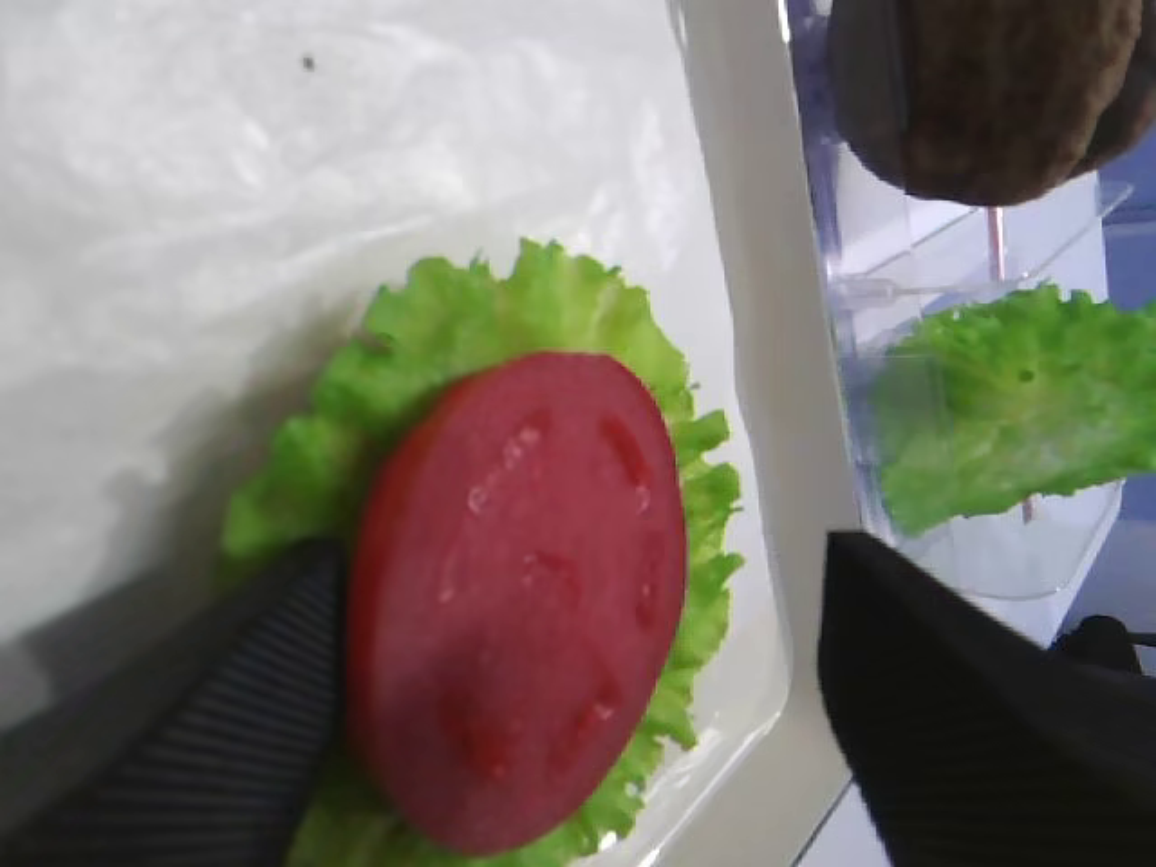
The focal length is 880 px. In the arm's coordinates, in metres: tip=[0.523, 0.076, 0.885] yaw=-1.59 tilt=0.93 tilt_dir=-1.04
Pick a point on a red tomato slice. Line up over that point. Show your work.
Red tomato slice: at (519, 587)
Going straight down, the gripper lands at: (467, 579)
Offset right in the picture ≈ 0.011 m
Offset up in the picture ≈ -0.003 m
Picture right, in the arm's axes = (cos(yaw), sin(yaw)) = (cos(-1.59), sin(-1.59)) = (-0.019, -1.000)
Picture up, in the arm's axes = (-sin(yaw), cos(yaw)) = (1.000, -0.019)
Move = offset right * picture right + offset up * picture up = 0.011 * (-0.019, -1.000) + (-0.003) * (1.000, -0.019) = (-0.003, -0.011) m
Target = tip + move = (0.523, 0.076) + (-0.003, -0.011) = (0.520, 0.065) m
Distance to move = sqrt((-0.003)^2 + (-0.011)^2) = 0.011 m
Lined up before moving (within 0.02 m)? 0.011 < 0.02, so yes
